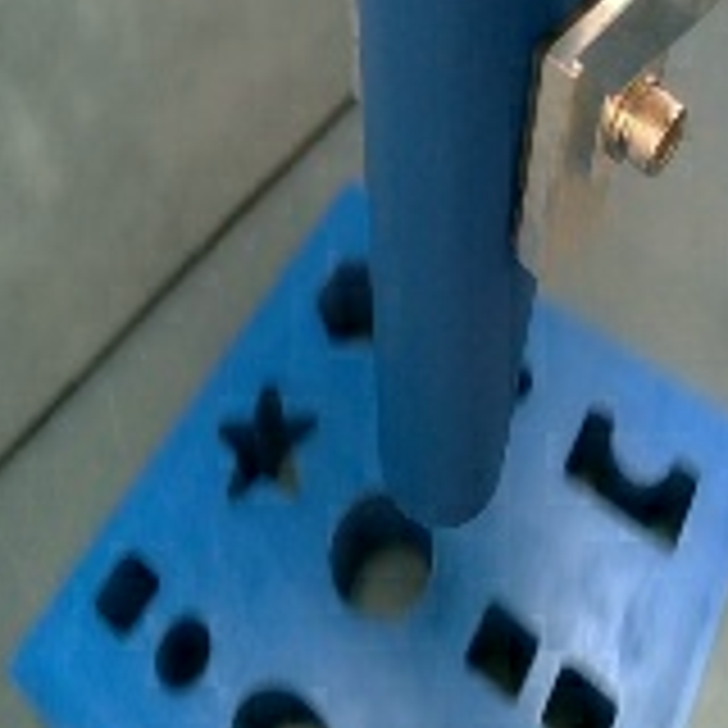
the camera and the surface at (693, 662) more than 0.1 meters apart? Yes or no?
yes
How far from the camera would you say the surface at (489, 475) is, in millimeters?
Maybe 217 millimeters.
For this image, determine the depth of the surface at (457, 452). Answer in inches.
It's roughly 7.9 inches from the lens.
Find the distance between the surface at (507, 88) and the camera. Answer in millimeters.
Its depth is about 120 millimeters.
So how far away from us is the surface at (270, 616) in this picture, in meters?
The camera is 0.294 meters from the surface at (270, 616).
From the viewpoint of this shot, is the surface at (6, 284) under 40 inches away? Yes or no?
yes
